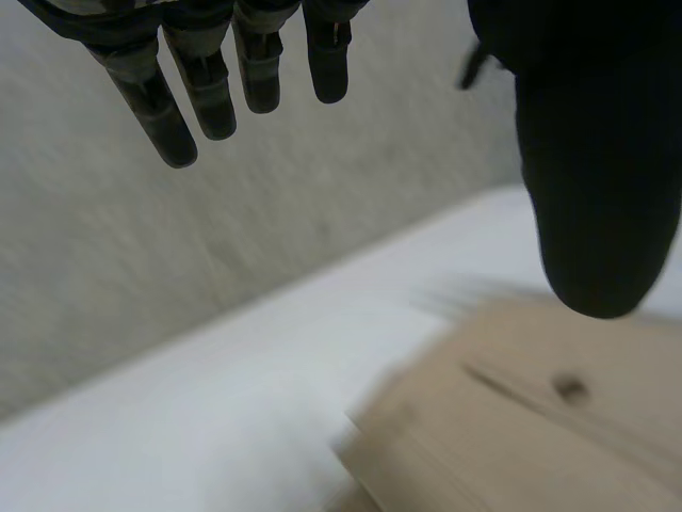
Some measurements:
Q1. Relative to the camera, is point (x=107, y=491) nearer than point (x=21, y=386)?
Options: Yes | No
A1. Yes

Q2. What's the distance between point (x=245, y=304) and point (x=36, y=491)?
Options: 0.674 m | 0.371 m
A2. 0.371 m

Q3. Point (x=245, y=304) — depth?
Options: 0.397 m | 0.721 m
A3. 0.721 m

Q4. Depth estimate for point (x=99, y=136), please.
Options: 3.807 m | 2.045 m | 1.099 m | 0.590 m
A4. 0.590 m

Q5. Need the farther of point (x=236, y=196) and point (x=36, y=491) from the camera.
Options: point (x=36, y=491) | point (x=236, y=196)
A5. point (x=236, y=196)

Q6. From the camera, how far is point (x=403, y=116)?
Options: 1.411 m | 0.821 m
A6. 0.821 m

